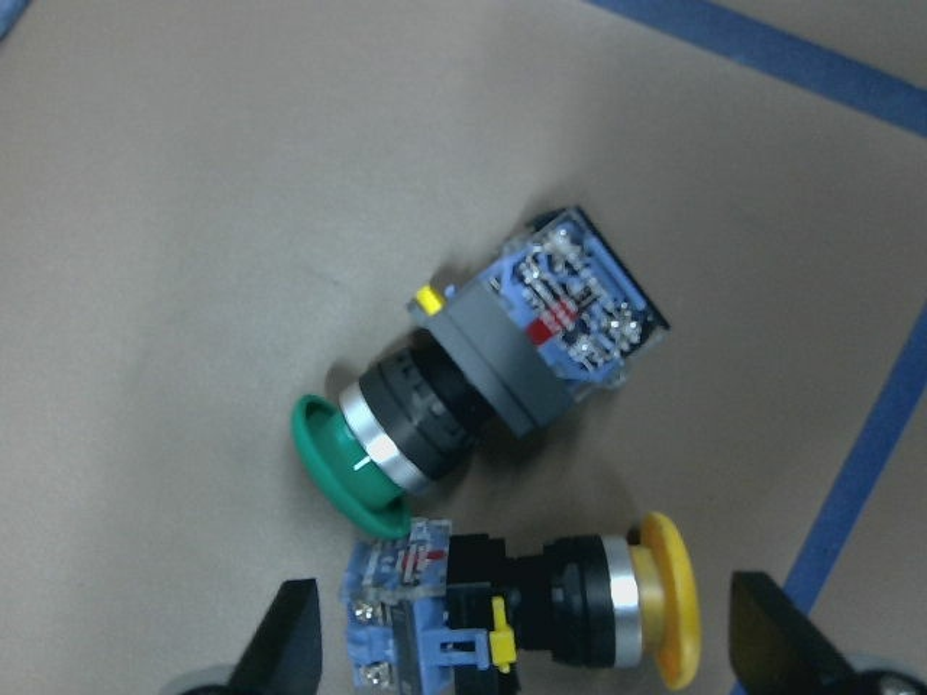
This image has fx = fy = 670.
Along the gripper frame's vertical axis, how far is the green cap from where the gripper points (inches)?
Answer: 1.2 up
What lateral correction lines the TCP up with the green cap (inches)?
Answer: 1.5 to the left
